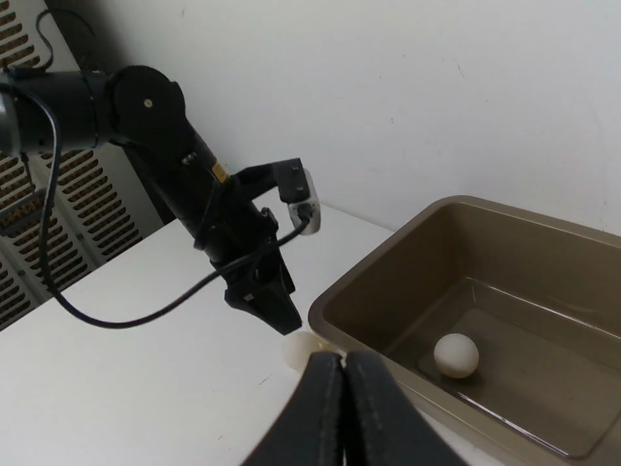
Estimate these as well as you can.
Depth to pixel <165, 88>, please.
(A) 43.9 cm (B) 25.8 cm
(A)
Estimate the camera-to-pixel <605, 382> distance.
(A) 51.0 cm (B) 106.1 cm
(A)
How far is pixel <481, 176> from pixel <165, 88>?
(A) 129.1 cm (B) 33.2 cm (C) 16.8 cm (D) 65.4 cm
(B)
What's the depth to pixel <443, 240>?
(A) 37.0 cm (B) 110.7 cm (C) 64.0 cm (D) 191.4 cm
(C)
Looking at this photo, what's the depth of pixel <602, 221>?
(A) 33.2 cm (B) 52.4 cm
(B)
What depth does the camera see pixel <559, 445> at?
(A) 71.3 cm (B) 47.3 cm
(B)
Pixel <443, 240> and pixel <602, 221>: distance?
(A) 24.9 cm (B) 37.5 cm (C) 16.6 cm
(C)
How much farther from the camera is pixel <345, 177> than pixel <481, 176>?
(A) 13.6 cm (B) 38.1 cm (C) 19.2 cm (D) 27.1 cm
(C)
